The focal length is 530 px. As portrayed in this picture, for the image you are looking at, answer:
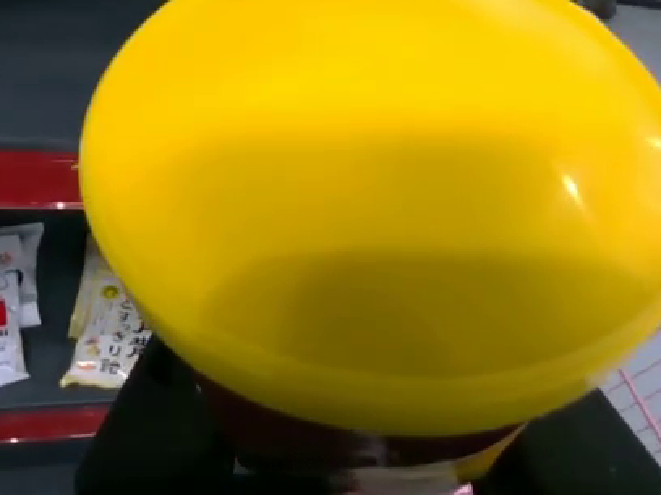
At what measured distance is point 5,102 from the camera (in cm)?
37.3

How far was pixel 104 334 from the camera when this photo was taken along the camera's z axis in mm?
680

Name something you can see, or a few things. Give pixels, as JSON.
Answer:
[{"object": "can", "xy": [396, 481]}, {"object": "lid", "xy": [392, 181]}]

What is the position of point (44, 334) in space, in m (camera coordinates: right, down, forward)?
(-0.383, 0.116, 0.688)

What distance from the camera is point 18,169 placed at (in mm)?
345

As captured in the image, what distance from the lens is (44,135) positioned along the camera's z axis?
353 millimetres

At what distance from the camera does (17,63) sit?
411mm

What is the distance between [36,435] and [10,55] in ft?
1.517

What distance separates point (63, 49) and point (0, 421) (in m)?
0.457

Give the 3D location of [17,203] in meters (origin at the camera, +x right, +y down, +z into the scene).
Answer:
(-0.216, -0.030, 0.353)

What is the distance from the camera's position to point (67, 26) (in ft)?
1.536

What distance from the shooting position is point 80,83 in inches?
16.01

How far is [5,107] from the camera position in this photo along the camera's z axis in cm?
36.8

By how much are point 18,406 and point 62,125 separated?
0.426 m
